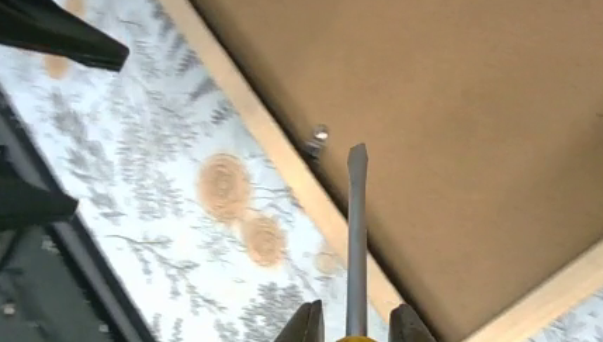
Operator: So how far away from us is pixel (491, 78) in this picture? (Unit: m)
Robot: ~0.255 meters
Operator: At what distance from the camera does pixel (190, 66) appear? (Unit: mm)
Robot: ~372 millimeters
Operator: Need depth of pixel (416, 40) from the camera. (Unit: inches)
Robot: ~10.8 inches
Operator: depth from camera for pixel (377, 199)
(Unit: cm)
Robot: ~28.7 centimeters
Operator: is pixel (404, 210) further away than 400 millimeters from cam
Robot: no
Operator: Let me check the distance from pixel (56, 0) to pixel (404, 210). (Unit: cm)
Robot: ~29.8 centimeters
